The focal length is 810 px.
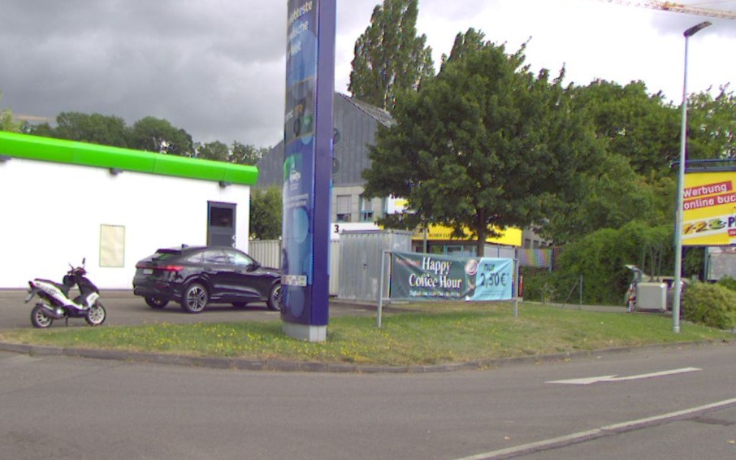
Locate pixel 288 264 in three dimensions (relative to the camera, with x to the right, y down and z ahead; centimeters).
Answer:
(-149, 62, 1499)

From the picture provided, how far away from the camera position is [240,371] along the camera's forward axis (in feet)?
36.7

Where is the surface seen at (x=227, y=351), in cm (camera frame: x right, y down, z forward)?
(-214, 176, 1198)

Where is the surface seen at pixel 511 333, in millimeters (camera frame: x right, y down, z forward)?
(2940, 2103, 17520)

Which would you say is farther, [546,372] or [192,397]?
[546,372]

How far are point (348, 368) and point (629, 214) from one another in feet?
131

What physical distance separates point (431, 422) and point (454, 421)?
31cm

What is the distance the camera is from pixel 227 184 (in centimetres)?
2669

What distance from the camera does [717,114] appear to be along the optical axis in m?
63.9

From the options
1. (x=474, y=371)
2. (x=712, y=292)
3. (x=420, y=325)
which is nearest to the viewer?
(x=474, y=371)

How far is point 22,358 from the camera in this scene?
35.0 feet

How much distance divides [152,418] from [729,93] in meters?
69.3

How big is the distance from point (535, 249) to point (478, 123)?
26.3m

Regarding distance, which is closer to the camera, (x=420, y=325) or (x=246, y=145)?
(x=420, y=325)

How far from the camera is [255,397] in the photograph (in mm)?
9430

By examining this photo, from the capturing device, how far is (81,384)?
912 centimetres

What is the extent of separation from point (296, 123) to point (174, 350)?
5003mm

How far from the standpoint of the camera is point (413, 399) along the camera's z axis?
33.3ft

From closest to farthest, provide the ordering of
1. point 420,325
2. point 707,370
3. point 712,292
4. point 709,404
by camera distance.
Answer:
1. point 709,404
2. point 707,370
3. point 420,325
4. point 712,292

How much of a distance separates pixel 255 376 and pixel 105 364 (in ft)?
6.93

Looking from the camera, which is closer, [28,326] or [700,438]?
[700,438]

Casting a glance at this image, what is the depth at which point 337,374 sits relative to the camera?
38.8ft

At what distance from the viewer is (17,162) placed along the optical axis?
21.0 meters
